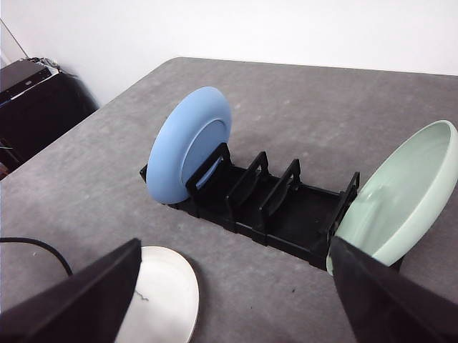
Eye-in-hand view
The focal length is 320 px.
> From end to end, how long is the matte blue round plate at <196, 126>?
Around 18.2 cm
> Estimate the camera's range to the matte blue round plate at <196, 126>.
Around 44.4 cm
